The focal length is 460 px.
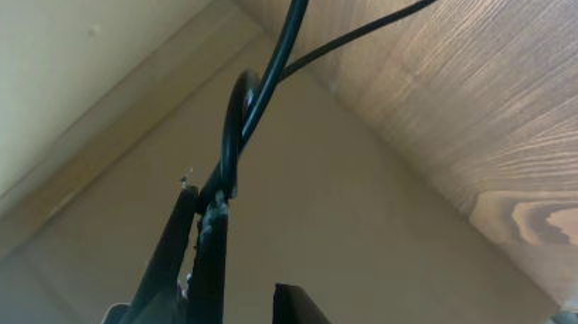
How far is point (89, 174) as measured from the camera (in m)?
0.811

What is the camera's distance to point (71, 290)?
31.45 inches

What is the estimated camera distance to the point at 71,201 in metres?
0.808

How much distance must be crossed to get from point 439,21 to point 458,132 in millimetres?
188

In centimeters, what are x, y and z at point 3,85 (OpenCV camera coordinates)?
(-39.0, -10.4, 58.0)

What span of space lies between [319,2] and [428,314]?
1.747 ft

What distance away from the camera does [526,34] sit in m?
0.388

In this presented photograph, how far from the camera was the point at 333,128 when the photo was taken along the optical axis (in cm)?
82.0

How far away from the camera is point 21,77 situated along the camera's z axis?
59.6 centimetres

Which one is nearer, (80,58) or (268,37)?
(80,58)

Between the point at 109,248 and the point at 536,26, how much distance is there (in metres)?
0.719

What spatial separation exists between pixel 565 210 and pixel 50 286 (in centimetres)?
80.0

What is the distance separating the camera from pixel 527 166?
0.543 meters

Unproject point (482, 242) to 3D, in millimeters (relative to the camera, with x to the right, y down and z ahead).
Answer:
(314, 131, 803)

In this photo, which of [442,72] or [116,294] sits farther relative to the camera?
[116,294]

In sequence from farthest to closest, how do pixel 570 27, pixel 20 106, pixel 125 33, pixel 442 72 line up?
pixel 125 33
pixel 20 106
pixel 442 72
pixel 570 27

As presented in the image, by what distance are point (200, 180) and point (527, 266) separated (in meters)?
0.548

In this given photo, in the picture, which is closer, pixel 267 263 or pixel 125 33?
pixel 125 33

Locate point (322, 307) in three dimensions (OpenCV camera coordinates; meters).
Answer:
(0.053, 0.245, 0.798)

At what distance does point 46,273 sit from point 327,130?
572 millimetres

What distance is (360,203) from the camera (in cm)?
80.8

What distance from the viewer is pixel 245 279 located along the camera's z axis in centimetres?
80.0

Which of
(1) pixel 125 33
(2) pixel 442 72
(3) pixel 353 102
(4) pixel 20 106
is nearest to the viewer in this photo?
(2) pixel 442 72
